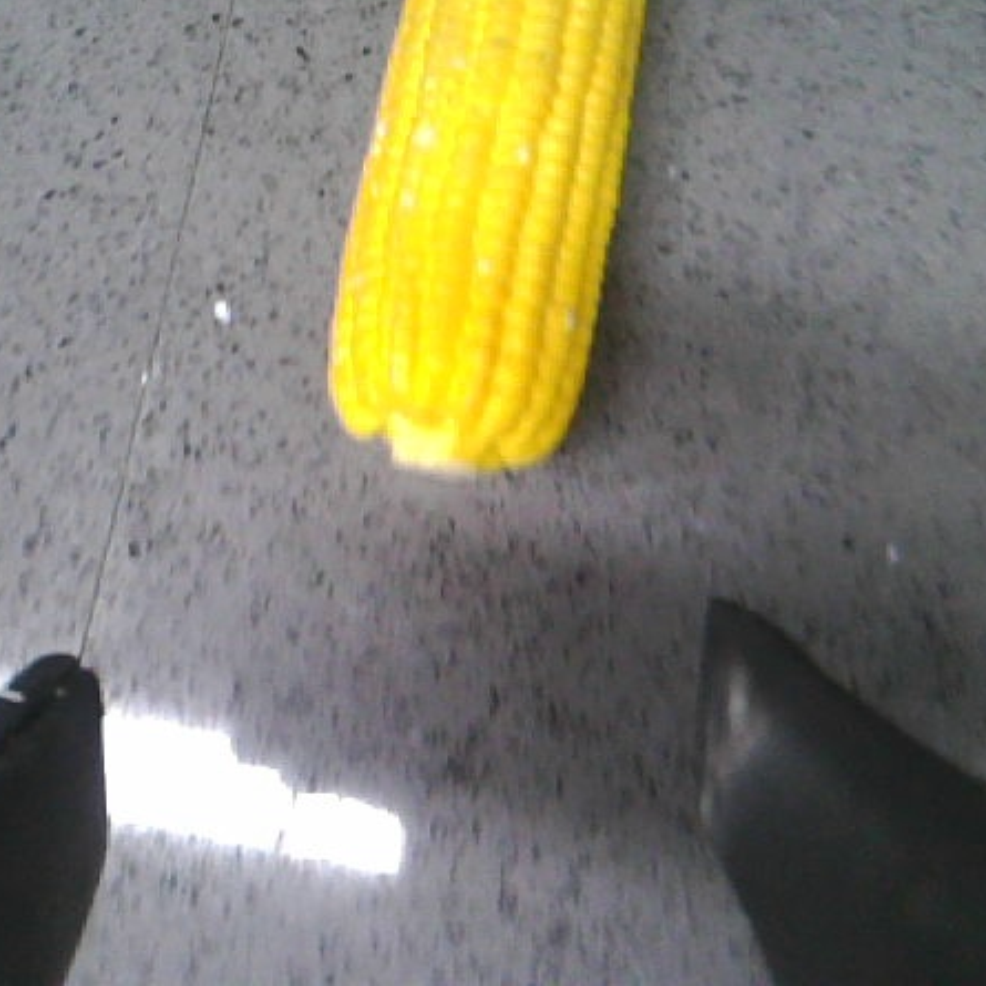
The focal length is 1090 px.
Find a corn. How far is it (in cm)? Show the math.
Location: (490, 187)
Edge pixels: (367, 164), (615, 210)
Apparent span = sqrt((615 - 367)^2 + (210 - 164)^2) = 252 px
Real span ≈ 4.9 cm
Depth = focal length * real span / apparent span = 1090 * 4.9 / 252 = 21.2 cm
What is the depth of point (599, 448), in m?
0.235
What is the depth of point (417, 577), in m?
0.233
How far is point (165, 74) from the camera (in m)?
0.255
